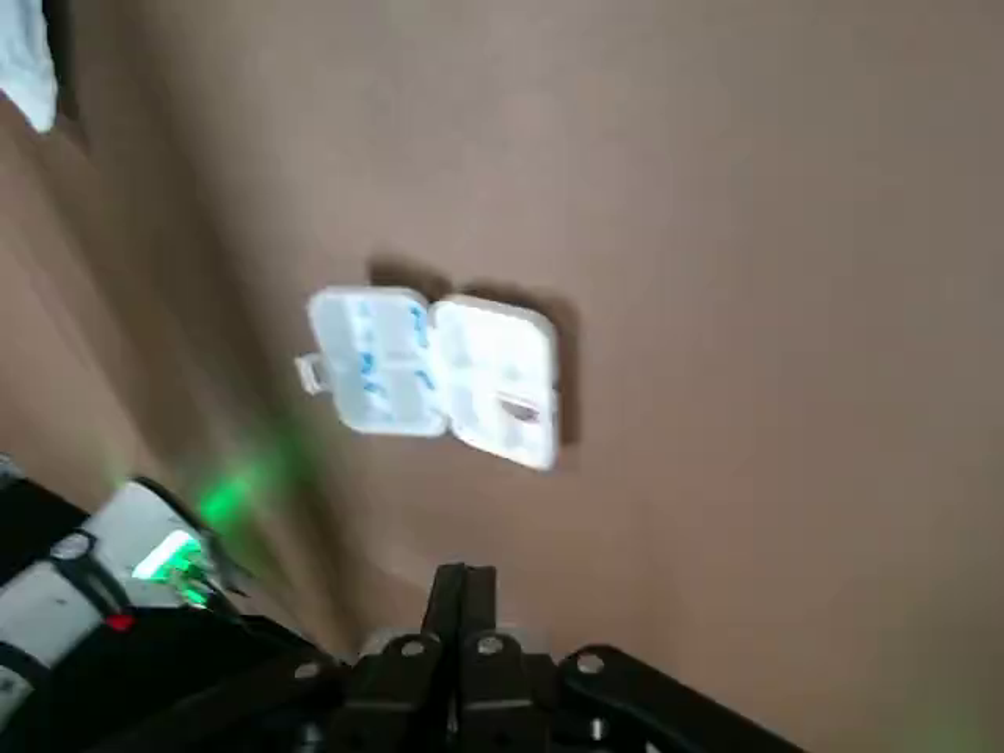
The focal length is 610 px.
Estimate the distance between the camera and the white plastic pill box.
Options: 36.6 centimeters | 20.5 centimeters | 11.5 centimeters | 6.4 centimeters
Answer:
36.6 centimeters
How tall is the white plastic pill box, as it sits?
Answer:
3.1 centimeters.
